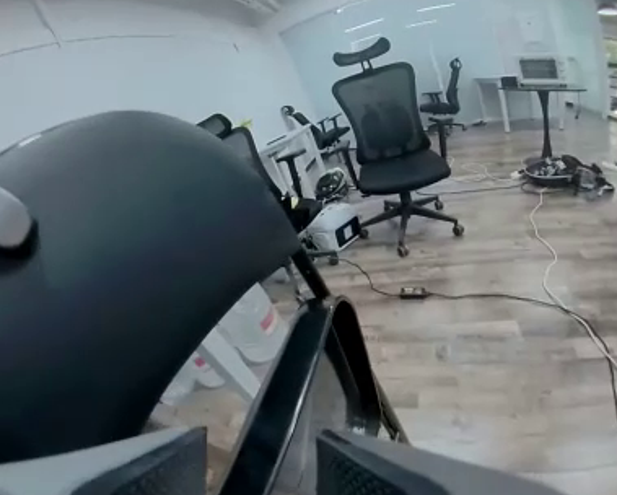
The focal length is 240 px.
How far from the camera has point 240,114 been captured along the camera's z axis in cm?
269.1

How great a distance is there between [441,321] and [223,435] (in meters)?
1.076

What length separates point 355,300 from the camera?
1.293 meters

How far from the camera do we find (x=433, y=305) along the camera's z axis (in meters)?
1.098

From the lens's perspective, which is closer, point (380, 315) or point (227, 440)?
point (227, 440)

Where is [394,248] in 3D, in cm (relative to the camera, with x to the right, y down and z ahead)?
(54.5, -0.7, 158.2)

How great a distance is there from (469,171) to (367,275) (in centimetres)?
170.8

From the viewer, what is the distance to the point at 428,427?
2.112 feet

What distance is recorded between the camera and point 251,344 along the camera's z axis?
3.377 ft

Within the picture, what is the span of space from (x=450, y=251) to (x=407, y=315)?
548 millimetres

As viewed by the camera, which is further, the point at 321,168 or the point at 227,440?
the point at 321,168

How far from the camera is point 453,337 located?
3.007ft

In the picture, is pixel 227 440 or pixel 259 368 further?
pixel 259 368

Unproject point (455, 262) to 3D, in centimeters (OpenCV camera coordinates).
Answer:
(79.8, 5.2, 129.9)

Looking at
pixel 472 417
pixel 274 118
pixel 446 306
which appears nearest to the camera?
pixel 472 417

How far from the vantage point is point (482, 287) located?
1096 millimetres

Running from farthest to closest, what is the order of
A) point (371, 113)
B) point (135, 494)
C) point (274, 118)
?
point (274, 118) → point (371, 113) → point (135, 494)

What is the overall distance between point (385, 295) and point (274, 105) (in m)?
3.504

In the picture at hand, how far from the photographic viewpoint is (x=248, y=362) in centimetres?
110.3

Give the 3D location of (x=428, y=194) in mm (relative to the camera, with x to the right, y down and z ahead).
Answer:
(1006, -468, 2084)

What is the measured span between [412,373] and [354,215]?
1167mm

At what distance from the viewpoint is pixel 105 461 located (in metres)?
0.037

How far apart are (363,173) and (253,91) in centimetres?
240.9
